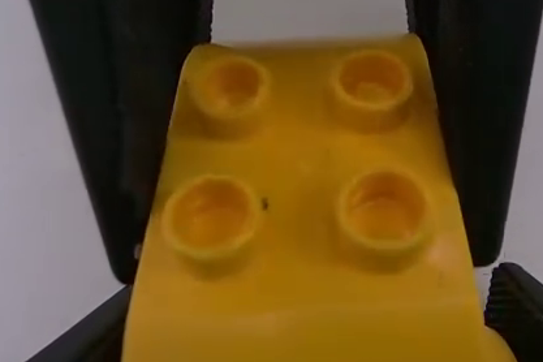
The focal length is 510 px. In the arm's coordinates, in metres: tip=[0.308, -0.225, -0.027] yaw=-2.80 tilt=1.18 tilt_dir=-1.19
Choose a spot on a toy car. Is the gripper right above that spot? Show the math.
Toy car: pixel (305, 354)
Spot straight below the gripper: (330, 296)
Error right in the picture ~ 0.002 m
Error up in the picture ~ -0.023 m
Picture right, in the arm's axes = (cos(yaw), sin(yaw)) = (cos(-2.80), sin(-2.80)) = (-0.942, -0.335)
Picture up, in the arm's axes = (-sin(yaw), cos(yaw)) = (0.335, -0.942)
Move = error right * picture right + error up * picture up = 0.002 * (-0.942, -0.335) + (-0.023) * (0.335, -0.942) = (-0.010, 0.021) m
Target = tip + move = (0.308, -0.225) + (-0.010, 0.021) = (0.298, -0.204) m
Distance to move = sqrt((-0.010)**2 + 0.021**2) = 0.023 m
Lined up (within 0.02 m)? 0.023 >= 0.02, so no
